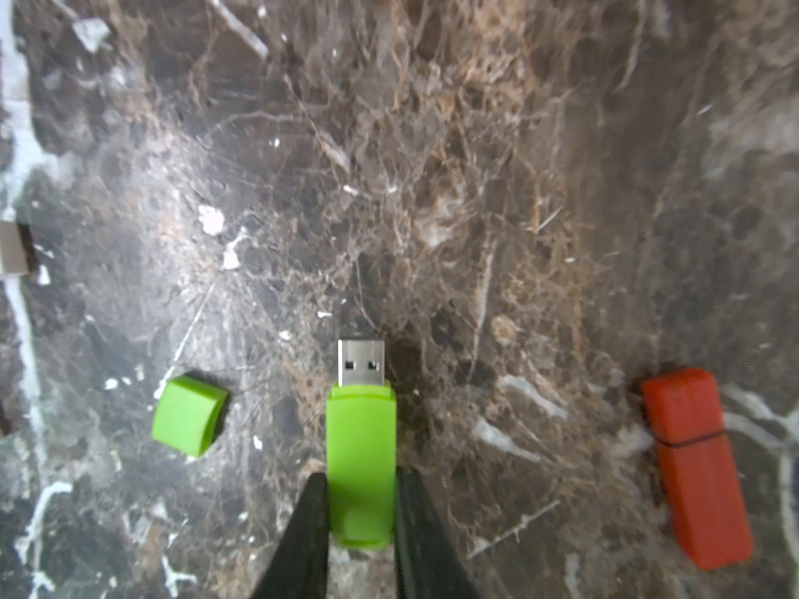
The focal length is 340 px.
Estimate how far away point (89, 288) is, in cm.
10.8
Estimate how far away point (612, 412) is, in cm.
10.6
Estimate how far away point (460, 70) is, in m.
0.100
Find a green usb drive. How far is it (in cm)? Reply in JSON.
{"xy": [360, 408], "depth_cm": 8.6}
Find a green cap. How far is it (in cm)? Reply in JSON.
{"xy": [190, 404], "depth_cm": 10.1}
